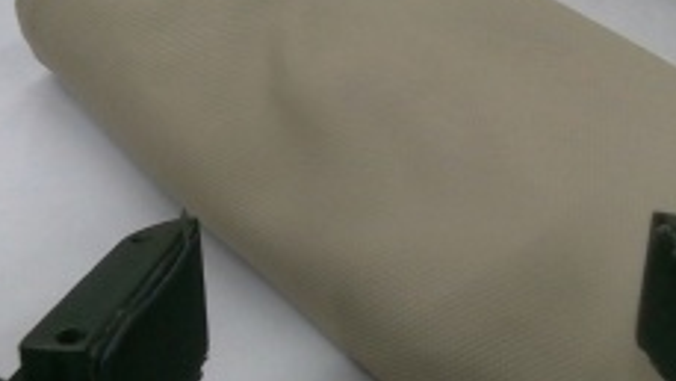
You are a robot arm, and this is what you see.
Query: What's the depth to the cloth seen at (397,175)? (in millimeters)
Result: 164
Query: Looking at this photo, what's the depth of pixel (594,149)? (in millimeters)
Result: 178
Query: How far is pixel (60,290) from where the picture was taken? (in millimeters)
Result: 157
Query: Camera-wise, pixel (281,78) or pixel (518,243), which is closer?
Result: pixel (518,243)
Query: Work out how much farther pixel (568,45) lies from the camera than pixel (447,131) does. (in millimeters)
Result: 31
Query: distance camera pixel (290,125)
(in millimeters)
Result: 171
